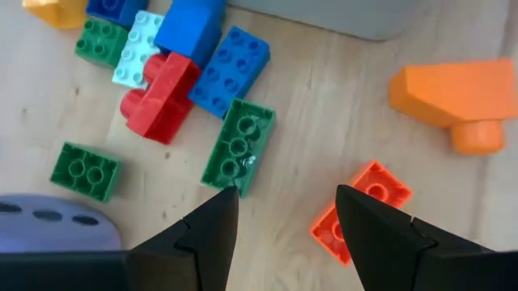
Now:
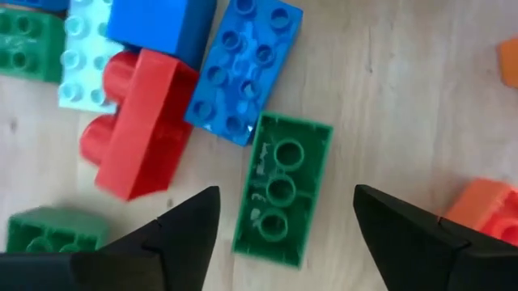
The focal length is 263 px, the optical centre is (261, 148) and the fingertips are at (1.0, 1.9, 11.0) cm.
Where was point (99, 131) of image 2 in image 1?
[133, 97]
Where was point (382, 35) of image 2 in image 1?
[319, 68]
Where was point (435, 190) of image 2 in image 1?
[343, 167]
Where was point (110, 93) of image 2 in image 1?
[145, 76]
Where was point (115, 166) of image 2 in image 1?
[139, 117]
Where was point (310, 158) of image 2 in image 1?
[259, 129]
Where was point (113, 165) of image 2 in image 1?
[138, 116]
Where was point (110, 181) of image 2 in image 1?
[134, 125]
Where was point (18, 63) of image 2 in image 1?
[97, 51]
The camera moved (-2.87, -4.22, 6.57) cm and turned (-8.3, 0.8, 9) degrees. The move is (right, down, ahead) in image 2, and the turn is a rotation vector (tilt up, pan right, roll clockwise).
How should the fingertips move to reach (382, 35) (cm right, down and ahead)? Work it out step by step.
In image 1: (319, 68)
Lens distortion: small
With the camera's turn undone = (319, 68) rotated by (8.3, -0.8, -9) degrees = (301, 16)
Shift in x = 301 - 382 = -81 px
Pixels from centre = 301 - 261 = 40 px
Depth = (focal length * move right - pixels from centre * move ahead) / shift = (263 * (-2.87) - 40 * 6.57) / (-81) = (-754.81 - 262.8) / (-81) = -1017.61 / (-81) = 12.6 cm
Right of the camera = (x - centre x) * depth / focal length = (382 - 261) * 12.6 / 263 = 5.8 cm
Down from the camera = (y - centre y) * depth / focal length = (35 - 148) * 12.6 / 263 = -5.4 cm
From the fingertips = (right, down, depth) - fingertips = (5.8, -5.4, 12.6) - (1.0, 1.9, 11.0) = (4.8, -7.3, 1.6) cm
If I closed now, would that point be between the fingertips? no
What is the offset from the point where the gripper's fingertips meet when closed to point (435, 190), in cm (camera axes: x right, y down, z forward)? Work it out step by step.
In image 1: (343, 167)
Lens distortion: small
With the camera's turn undone = (343, 167) rotated by (8.3, -0.8, -9) degrees = (338, 116)
Shift in x = 338 - 435 = -97 px
Pixels from centre = 338 - 261 = 77 px
Depth = (focal length * move right - pixels from centre * move ahead) / shift = (263 * (-2.87) - 77 * 6.57) / (-97) = (-754.81 - 505.89) / (-97) = -1260.7 / (-97) = 13.0 cm
Right of the camera = (x - centre x) * depth / focal length = (435 - 261) * 13.0 / 263 = 8.6 cm
Down from the camera = (y - centre y) * depth / focal length = (190 - 148) * 13.0 / 263 = 2.1 cm
From the fingertips = (right, down, depth) - fingertips = (8.6, 2.1, 13.0) - (1.0, 1.9, 11.0) = (7.6, 0.2, 2.0) cm
If I closed now, would that point be between the fingertips? no
